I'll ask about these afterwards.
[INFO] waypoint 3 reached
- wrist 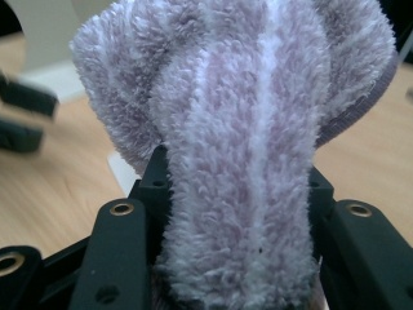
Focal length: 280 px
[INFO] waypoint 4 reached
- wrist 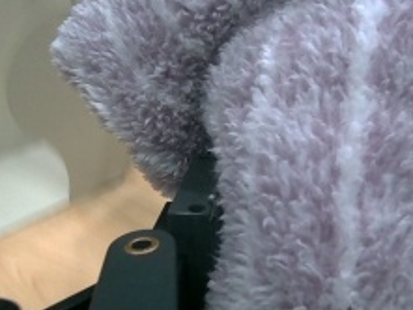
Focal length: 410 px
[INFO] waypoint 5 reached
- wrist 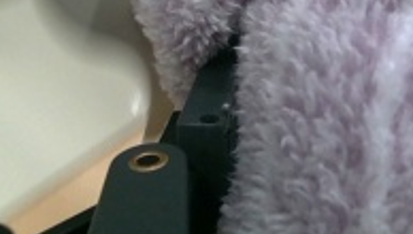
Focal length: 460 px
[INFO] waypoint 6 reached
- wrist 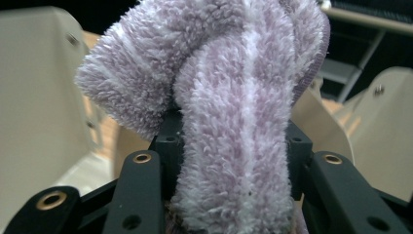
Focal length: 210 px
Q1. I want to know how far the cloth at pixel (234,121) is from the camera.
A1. 0.068 metres

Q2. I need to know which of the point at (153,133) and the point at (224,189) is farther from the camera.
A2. the point at (153,133)

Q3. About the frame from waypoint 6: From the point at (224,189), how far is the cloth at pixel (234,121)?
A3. 0.021 metres

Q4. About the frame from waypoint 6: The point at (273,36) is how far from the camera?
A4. 0.073 metres

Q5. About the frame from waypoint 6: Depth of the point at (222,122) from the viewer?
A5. 0.068 metres

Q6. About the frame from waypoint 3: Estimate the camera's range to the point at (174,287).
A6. 0.069 metres

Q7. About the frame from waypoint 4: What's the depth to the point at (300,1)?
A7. 0.074 metres

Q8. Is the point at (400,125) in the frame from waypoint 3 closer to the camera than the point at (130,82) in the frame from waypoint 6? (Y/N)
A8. N

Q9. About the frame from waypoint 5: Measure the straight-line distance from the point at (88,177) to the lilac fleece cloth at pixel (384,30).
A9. 0.131 metres

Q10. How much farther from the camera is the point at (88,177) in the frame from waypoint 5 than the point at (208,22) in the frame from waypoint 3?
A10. 0.100 metres

